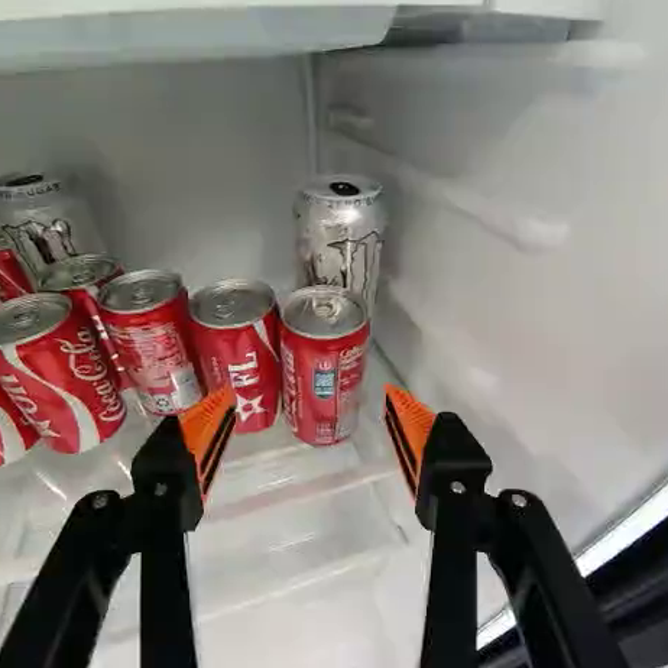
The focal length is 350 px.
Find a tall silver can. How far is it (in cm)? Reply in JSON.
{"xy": [340, 213], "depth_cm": 21.5}
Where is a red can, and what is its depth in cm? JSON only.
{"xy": [38, 349], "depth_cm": 19.4}
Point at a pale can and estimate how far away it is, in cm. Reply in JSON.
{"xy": [324, 317], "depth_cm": 20.4}
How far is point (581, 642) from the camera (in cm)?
7.7
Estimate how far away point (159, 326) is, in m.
0.223
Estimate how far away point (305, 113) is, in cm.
34.7
